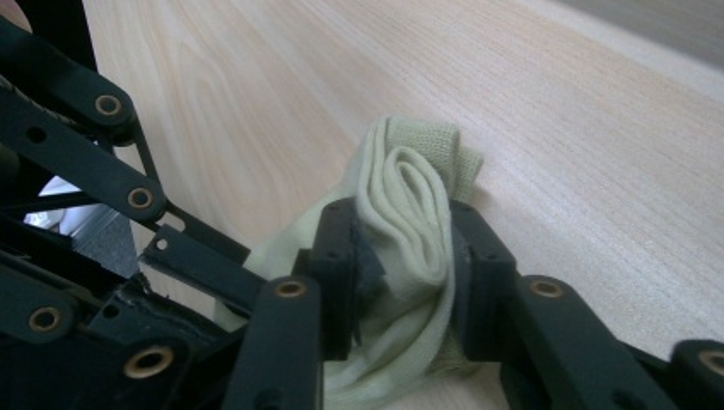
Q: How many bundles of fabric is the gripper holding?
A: Just one.
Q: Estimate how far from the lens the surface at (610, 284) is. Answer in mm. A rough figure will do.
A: 95
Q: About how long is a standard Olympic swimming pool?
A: About 50 metres.
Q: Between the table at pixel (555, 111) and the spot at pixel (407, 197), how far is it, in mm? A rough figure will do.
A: 68
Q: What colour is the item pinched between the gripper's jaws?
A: It is a pale yellowish green.
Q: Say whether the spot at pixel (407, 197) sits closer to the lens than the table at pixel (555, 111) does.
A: Yes.
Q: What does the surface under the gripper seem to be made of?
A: It seems to be made of light wood or a wood-look laminate.
